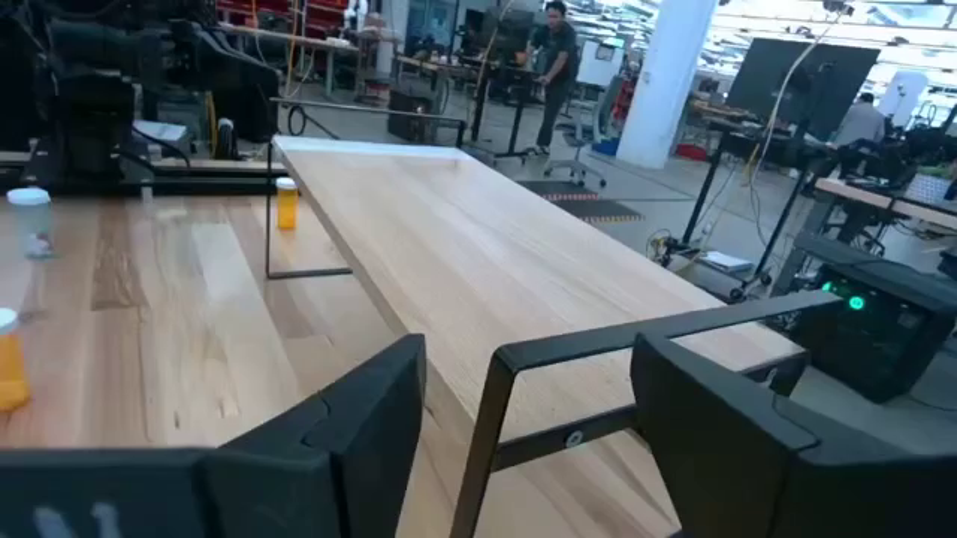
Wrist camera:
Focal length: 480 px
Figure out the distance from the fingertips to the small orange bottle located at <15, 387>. 365 millimeters, roughly.
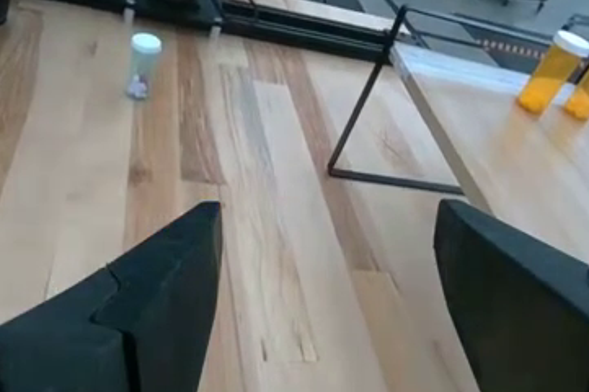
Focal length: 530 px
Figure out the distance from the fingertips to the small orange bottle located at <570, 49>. 344 millimeters, roughly.
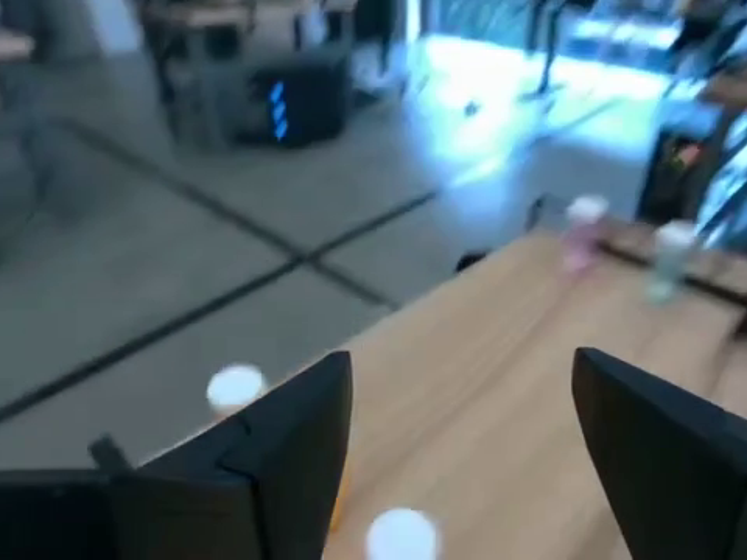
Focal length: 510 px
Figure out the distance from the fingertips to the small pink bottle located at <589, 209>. 344 millimeters, roughly.
